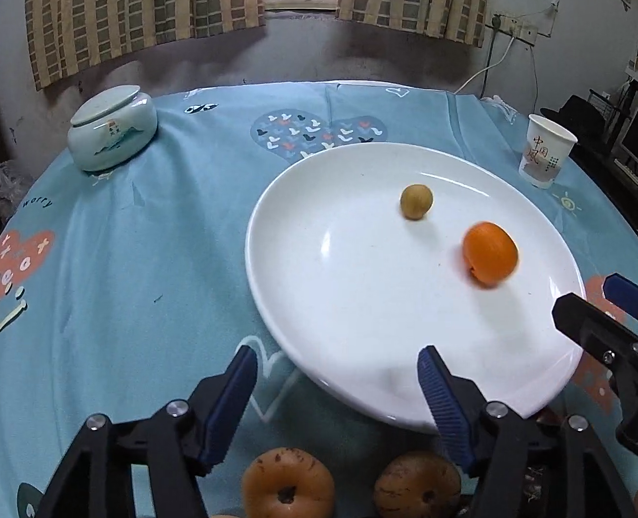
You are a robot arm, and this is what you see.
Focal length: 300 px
Q1. The lidded pale ceramic jar is it farther from camera than pixel (281, 422)?
A1. Yes

Q2. As seen in the photo, which lies farther from the camera: pixel (186, 296) or the paper cup?
A2. The paper cup is more distant.

Q3. Point to an orange fruit.
A3. (490, 253)

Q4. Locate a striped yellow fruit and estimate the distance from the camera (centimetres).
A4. I can't spot any striped yellow fruit.

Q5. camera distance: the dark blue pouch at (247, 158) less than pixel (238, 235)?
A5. I can't spot any dark blue pouch.

Q6. Where in the image can you see a large white plate?
A6. (336, 314)

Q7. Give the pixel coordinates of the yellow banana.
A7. The camera can't see the yellow banana from here.

Q8. Is pixel (387, 148) nearer to the point the photo was taken from than pixel (449, 238)?
A8. No

